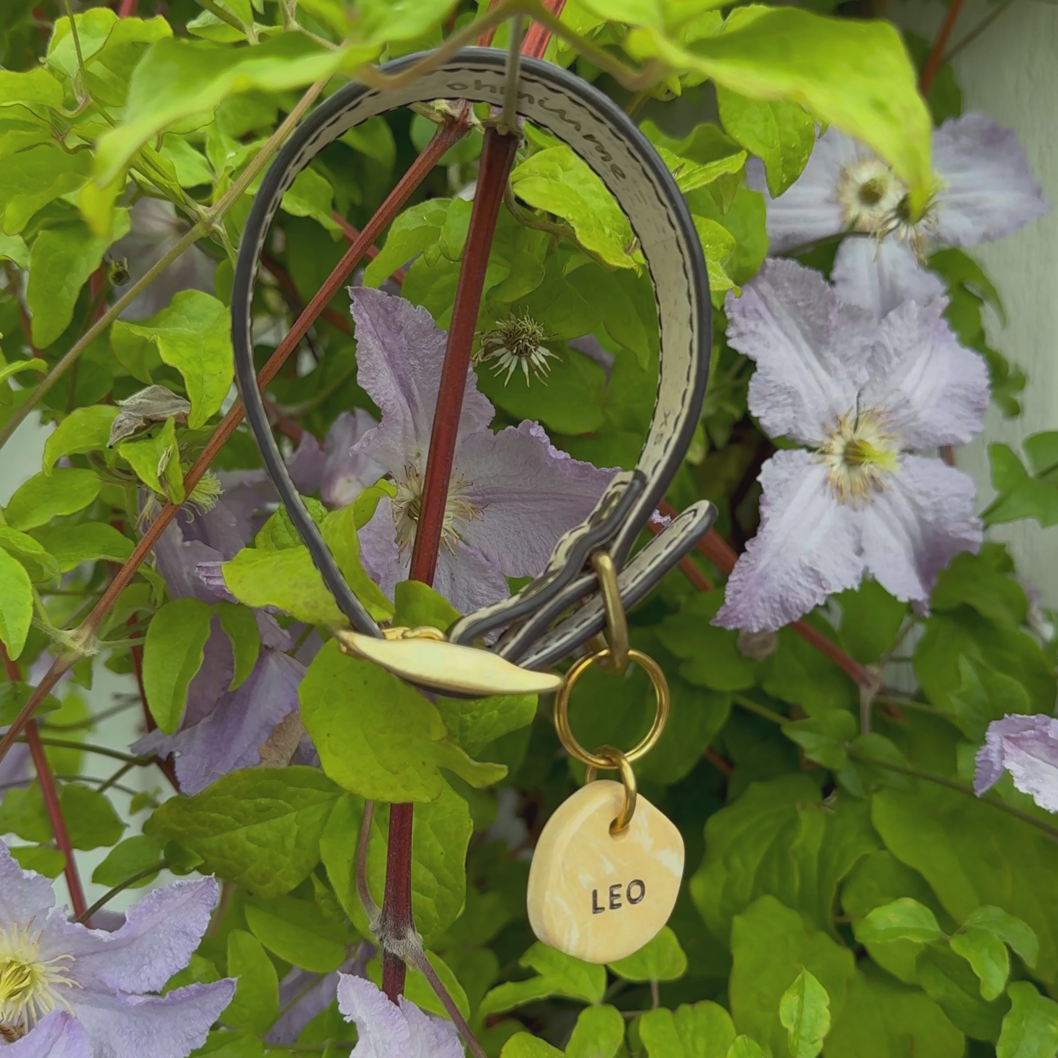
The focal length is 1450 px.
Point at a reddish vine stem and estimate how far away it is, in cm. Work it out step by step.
Location: (439, 496)
Opposite edges: (382, 985), (490, 128)
Apparent span = √((490 - 382)² + (985 - 128)²) = 864 px
Real span ≈ 16.1 cm
Depth = focal length · real span / apparent span = 1450 · 16.1 / 864 = 27.0 cm
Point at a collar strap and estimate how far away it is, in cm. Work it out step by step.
Location: (676, 349)
Opposite edges: (475, 48), (591, 635)
Apparent span = √((591 - 475)² + (635 - 48)²) = 598 px
Real span ≈ 10.3 cm
Depth = focal length · real span / apparent span = 1450 · 10.3 / 598 = 25.0 cm
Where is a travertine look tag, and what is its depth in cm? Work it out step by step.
Location: (604, 875)
Opposite edges: (577, 957), (623, 788)
Apparent span = √((623 - 577)² + (957 - 788)²) = 175 px
Real span ≈ 3.3 cm
Depth = focal length · real span / apparent span = 1450 · 3.3 / 175 = 27.3 cm
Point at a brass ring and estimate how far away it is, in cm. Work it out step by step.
Location: (565, 709)
Opposite edges: (559, 735), (666, 680)
Apparent span = √((666 - 559)² + (735 - 680)²) = 120 px
Real span ≈ 2.2 cm
Depth = focal length · real span / apparent span = 1450 · 2.2 / 120 = 26.6 cm
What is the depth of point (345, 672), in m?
0.271
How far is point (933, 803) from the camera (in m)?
0.406
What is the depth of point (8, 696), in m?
0.357
